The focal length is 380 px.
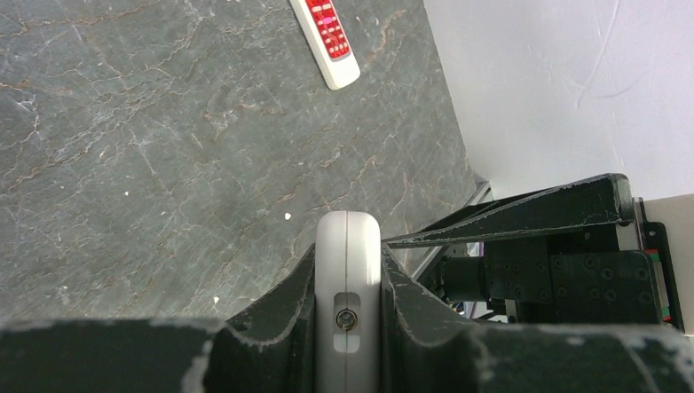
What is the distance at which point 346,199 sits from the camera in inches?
16.45

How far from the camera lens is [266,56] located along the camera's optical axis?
1.166 feet

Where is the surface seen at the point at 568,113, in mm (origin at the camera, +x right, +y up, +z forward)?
(383, 144, 651)

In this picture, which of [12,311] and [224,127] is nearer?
[12,311]

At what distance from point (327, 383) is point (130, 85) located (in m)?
0.248

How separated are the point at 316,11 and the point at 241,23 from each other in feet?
0.305

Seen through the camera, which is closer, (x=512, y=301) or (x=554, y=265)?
(x=554, y=265)

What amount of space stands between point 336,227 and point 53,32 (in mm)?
235

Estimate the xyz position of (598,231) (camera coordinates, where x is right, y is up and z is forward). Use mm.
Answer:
(121, -17, 180)

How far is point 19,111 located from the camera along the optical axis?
0.209 m

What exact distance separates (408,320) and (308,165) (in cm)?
31.2

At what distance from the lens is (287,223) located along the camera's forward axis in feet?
1.134

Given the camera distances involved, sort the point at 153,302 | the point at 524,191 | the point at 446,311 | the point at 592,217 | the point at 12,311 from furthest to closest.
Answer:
the point at 524,191
the point at 153,302
the point at 12,311
the point at 592,217
the point at 446,311

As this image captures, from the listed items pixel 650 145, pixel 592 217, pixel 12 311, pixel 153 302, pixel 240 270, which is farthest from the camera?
pixel 650 145

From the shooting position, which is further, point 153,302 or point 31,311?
point 153,302

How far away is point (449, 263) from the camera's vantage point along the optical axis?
0.534m

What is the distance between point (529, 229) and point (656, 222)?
2.06 inches

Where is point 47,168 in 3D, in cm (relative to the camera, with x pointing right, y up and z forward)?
(-16.7, 1.5, 21.5)

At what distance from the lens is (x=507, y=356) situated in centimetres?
3.2

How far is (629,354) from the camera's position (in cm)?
3.2

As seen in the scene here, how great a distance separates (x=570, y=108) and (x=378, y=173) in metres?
0.405

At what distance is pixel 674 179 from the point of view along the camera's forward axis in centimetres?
60.6

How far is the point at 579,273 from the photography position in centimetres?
18.3
